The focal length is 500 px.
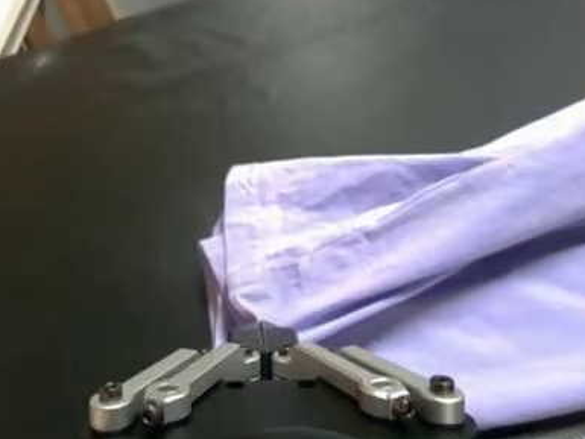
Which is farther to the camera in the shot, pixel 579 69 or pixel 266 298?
pixel 579 69

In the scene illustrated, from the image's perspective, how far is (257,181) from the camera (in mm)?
315

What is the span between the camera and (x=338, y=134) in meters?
0.368

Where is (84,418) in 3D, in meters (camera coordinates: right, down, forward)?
(-0.108, 0.103, 0.249)

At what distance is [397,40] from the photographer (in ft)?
1.441

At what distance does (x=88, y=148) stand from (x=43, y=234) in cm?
9.9

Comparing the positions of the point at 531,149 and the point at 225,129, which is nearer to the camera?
the point at 531,149

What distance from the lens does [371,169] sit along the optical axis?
0.975ft

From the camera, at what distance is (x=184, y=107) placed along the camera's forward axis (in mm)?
433

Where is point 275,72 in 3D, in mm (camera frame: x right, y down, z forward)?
(-16, -130, 441)

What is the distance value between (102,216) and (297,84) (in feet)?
0.634

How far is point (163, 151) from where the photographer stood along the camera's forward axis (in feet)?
1.295

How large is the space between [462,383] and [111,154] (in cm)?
31.4

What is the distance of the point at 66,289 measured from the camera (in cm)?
31.1

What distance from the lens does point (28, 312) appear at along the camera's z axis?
304 mm

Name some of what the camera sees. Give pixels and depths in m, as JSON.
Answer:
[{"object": "shirt", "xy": [483, 269], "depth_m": 0.257}]

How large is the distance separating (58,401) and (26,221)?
166 mm

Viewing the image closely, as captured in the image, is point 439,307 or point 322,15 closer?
point 439,307
